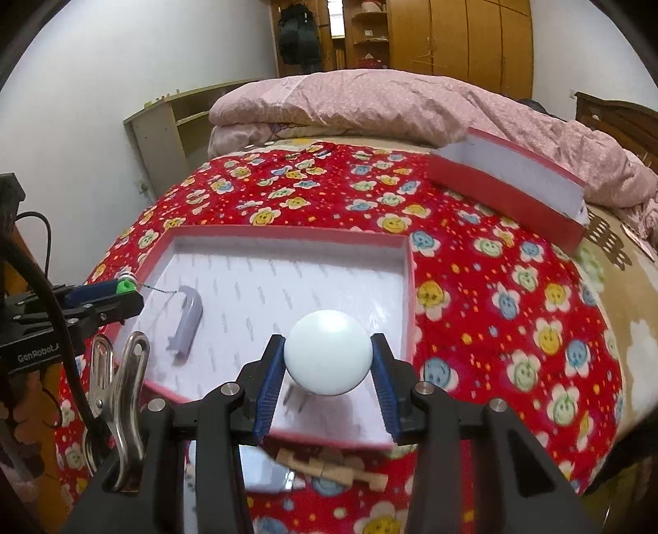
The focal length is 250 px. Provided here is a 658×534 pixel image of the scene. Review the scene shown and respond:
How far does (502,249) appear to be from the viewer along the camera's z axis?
245mm

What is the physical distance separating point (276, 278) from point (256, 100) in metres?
0.696

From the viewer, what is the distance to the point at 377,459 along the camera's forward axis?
14.2cm

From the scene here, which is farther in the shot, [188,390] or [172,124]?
[172,124]

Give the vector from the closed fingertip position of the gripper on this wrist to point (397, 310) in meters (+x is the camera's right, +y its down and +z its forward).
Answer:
(0.058, -0.007, 0.083)

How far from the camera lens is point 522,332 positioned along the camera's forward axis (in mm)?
181

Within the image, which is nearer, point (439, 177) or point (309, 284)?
point (309, 284)

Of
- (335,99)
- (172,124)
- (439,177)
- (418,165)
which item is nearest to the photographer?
(439,177)

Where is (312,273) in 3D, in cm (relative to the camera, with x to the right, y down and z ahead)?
(-1.6, -0.3, 24.4)

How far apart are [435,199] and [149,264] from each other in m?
0.372

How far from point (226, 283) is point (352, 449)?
194 mm

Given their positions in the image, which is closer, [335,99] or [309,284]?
[309,284]

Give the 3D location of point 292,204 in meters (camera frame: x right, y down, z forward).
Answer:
(-0.049, -0.096, 0.327)

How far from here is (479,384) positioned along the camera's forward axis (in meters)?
0.162

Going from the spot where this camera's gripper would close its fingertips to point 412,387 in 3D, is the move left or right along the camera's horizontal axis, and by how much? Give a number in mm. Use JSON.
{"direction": "right", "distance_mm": 27}

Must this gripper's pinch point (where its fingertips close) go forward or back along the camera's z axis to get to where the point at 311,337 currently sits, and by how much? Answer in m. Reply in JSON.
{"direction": "back", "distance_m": 0.019}

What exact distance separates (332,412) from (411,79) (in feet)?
2.869

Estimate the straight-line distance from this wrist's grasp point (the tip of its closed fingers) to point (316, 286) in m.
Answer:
0.109

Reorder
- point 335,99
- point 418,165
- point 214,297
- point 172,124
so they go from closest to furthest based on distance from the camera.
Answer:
point 214,297 < point 418,165 < point 335,99 < point 172,124

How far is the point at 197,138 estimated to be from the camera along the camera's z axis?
1.240 metres

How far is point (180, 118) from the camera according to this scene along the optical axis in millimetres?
1049

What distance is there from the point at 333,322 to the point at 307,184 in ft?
1.044

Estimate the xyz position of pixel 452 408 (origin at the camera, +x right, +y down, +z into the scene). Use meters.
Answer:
(0.039, 0.042, 0.065)

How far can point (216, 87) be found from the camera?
1.147 meters

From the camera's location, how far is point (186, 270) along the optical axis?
0.263 m

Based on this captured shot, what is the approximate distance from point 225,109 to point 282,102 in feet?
0.722

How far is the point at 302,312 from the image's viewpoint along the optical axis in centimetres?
21.8
